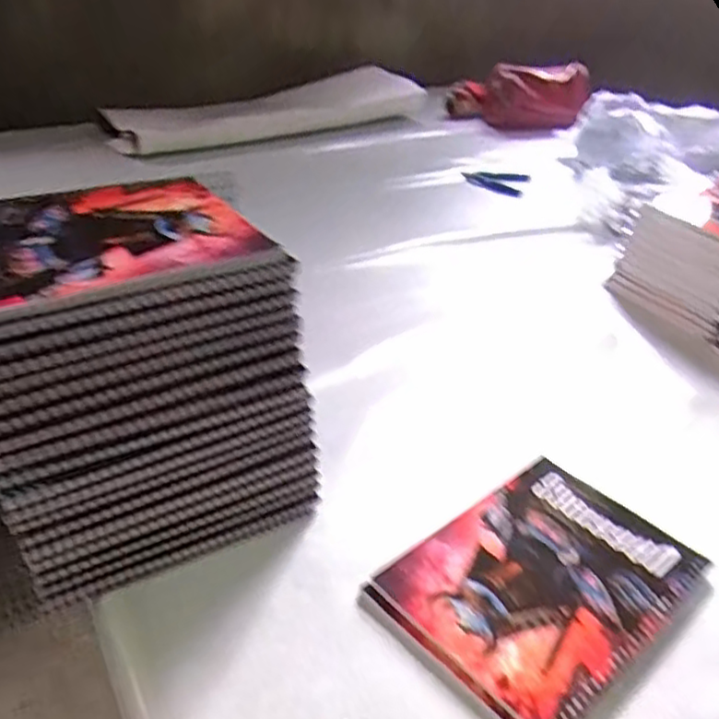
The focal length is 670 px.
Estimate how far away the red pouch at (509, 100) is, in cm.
143.0
